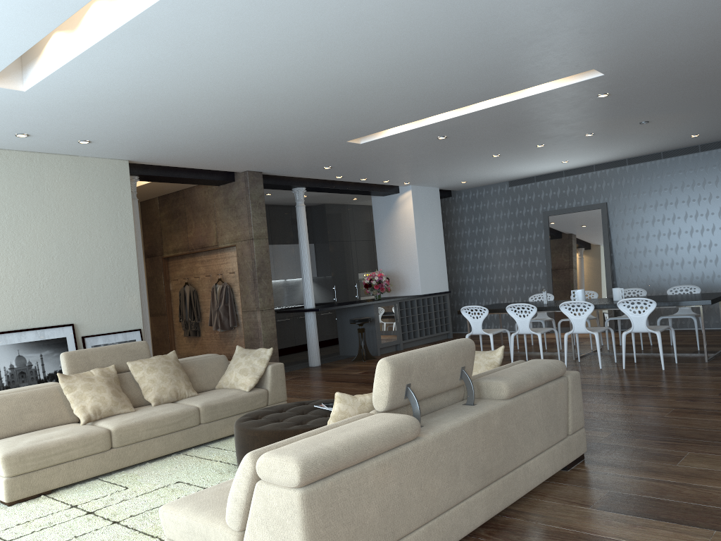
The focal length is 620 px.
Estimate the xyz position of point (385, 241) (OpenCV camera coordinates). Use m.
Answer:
(0.49, -0.56, 12.16)

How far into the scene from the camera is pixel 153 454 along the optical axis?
16.4 ft

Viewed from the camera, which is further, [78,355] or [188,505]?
[78,355]

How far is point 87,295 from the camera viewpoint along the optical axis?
6939mm

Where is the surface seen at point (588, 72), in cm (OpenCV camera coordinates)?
(213, -186, 584)

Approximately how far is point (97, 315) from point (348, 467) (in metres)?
5.38

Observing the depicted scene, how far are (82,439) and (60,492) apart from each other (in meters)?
0.37

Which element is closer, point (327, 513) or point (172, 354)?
point (327, 513)

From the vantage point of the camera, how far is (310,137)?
7.12 metres

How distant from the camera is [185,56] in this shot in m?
4.38

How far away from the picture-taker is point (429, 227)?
12025 mm

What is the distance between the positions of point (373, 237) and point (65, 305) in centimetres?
838

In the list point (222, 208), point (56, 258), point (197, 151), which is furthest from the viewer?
point (222, 208)

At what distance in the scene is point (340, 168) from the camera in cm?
924

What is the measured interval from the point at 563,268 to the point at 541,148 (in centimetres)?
317

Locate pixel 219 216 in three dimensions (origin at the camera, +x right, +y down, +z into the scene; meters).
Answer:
(-2.09, -0.80, 9.25)

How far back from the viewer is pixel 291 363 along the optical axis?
10.8 m

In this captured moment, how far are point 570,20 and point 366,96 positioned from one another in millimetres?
1964

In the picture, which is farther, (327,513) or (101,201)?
(101,201)

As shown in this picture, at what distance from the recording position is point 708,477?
362 cm

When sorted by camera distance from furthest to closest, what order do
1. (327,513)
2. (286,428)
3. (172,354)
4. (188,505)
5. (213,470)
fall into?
(172,354)
(213,470)
(286,428)
(188,505)
(327,513)

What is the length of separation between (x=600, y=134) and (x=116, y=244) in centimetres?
645

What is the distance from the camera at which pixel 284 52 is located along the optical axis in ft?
14.7
